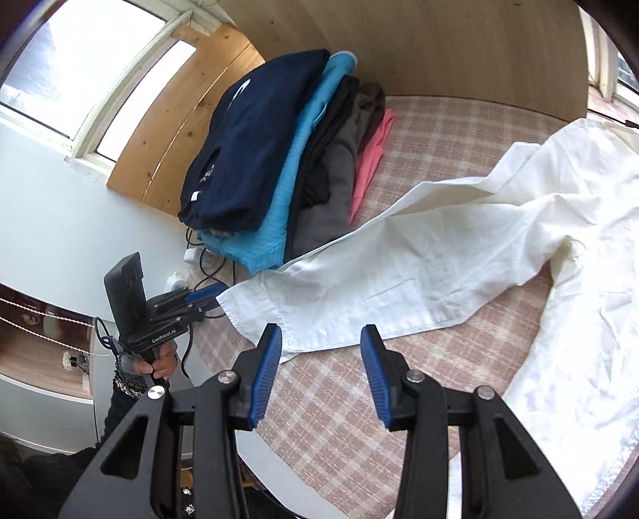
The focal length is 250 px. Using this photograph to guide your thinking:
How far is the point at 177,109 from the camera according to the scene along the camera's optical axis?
36.4 cm

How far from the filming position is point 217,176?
22.6 centimetres

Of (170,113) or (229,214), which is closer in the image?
(229,214)

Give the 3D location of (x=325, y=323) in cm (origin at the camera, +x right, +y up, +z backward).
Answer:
(0.5, -6.2, -26.9)

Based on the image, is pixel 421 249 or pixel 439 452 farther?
pixel 421 249

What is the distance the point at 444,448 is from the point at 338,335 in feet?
0.706

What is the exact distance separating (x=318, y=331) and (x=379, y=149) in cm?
25.1

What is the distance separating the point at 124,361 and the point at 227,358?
0.162 meters

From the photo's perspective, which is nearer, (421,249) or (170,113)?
(421,249)

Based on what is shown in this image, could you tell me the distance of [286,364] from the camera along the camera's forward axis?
280 mm

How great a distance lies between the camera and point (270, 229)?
9.35 inches

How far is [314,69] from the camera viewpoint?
9.02 inches

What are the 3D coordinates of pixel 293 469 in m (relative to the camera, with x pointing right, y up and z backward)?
(-0.033, -0.248, -0.226)

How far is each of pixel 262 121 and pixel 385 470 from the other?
376 millimetres

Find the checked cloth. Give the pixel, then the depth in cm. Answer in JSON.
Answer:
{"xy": [340, 399], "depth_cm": 22.8}

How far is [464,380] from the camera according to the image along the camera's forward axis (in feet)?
0.575

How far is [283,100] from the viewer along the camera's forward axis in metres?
0.224

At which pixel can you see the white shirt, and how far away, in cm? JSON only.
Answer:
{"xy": [459, 256], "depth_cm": 20.4}

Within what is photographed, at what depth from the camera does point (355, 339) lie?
24.5 centimetres
